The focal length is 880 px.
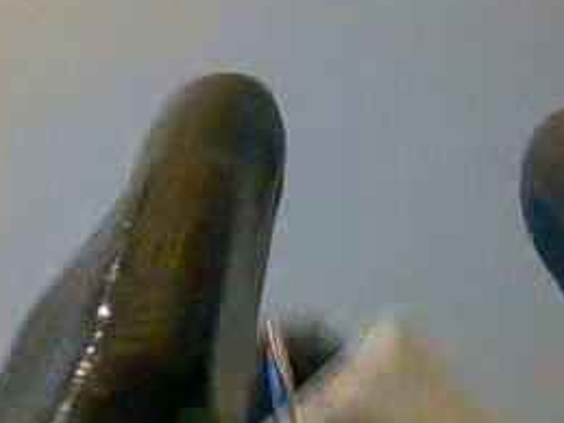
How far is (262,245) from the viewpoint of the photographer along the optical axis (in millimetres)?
82

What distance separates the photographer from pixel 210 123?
84mm

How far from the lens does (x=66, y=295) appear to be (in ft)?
0.219

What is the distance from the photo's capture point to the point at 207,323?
6.6 centimetres

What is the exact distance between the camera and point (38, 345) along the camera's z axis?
66 millimetres
